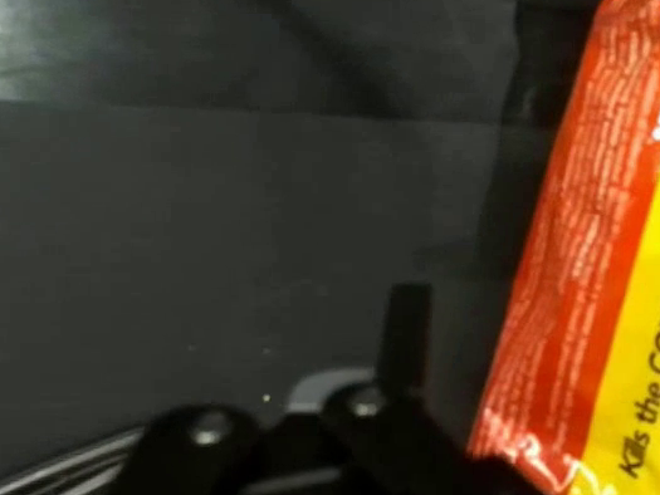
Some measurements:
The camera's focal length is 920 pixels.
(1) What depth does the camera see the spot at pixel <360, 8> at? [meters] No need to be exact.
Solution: approximately 0.23m
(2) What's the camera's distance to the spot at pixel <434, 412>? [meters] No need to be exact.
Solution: approximately 0.26m
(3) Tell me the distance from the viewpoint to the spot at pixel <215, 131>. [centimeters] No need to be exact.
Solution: approximately 23cm
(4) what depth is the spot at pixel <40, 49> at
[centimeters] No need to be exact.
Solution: approximately 23cm
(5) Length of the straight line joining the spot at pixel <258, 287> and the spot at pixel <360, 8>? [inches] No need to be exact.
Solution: approximately 3in
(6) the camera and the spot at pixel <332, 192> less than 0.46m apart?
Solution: yes
